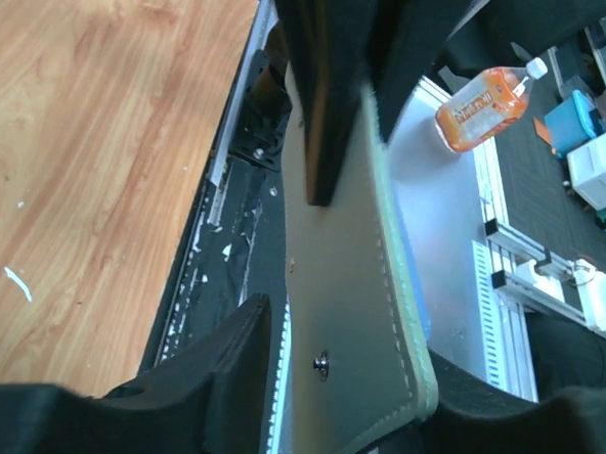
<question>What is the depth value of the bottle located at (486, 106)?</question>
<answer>0.769 m</answer>
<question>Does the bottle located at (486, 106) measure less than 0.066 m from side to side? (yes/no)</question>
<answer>No</answer>
